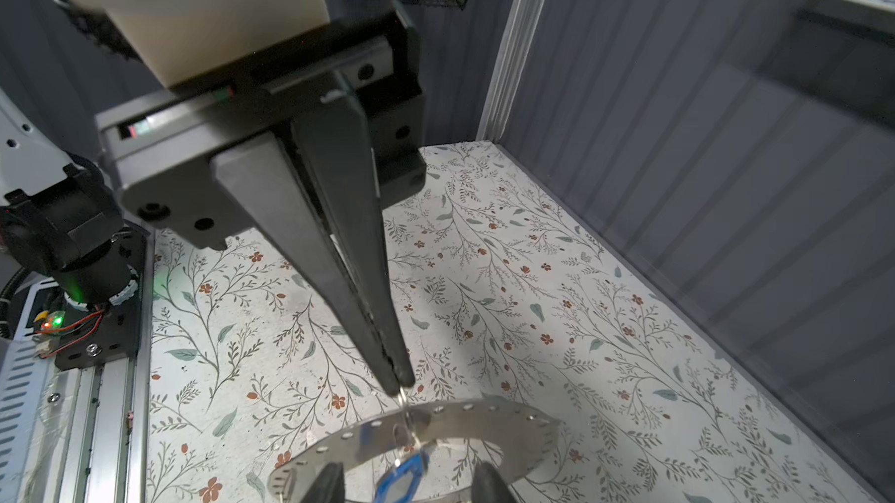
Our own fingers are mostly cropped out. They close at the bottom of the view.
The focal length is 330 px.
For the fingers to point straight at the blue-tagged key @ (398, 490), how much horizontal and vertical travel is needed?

left by 0.1 inches / down by 1.0 inches

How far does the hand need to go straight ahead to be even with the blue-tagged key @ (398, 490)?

~0.5 inches

